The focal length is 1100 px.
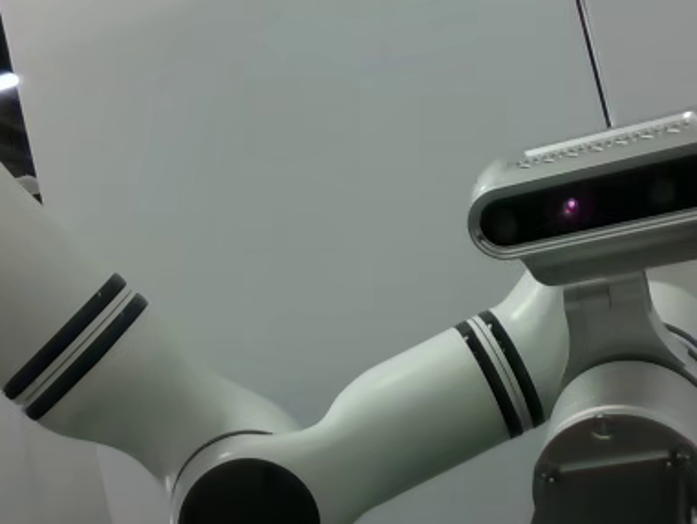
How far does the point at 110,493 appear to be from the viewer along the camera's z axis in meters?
0.746

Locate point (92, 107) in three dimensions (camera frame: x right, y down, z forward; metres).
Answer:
(-0.177, -0.106, 0.777)

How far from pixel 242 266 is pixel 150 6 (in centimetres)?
19.1

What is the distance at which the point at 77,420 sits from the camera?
0.473m

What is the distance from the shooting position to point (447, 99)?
0.725 m

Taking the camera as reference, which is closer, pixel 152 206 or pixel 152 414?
pixel 152 414

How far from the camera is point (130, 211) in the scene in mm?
764

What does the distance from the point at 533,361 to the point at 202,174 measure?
350 mm

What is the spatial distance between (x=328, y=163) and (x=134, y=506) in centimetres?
26.3

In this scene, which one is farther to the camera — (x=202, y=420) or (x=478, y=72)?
(x=478, y=72)

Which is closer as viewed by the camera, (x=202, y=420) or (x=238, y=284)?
(x=202, y=420)

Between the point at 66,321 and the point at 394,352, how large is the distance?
0.295 m

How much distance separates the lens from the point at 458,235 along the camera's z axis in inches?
28.17

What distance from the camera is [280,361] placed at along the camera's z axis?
28.85 inches

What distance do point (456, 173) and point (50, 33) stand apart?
0.994 feet

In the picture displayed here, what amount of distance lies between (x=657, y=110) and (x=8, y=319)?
428 millimetres

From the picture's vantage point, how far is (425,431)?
46.8 cm

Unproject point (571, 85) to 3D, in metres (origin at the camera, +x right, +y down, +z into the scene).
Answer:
(0.142, -0.113, 0.710)

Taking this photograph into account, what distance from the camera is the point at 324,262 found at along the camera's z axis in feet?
2.403

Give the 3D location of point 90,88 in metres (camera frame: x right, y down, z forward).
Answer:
(-0.178, -0.119, 0.778)

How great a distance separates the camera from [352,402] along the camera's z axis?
1.556ft
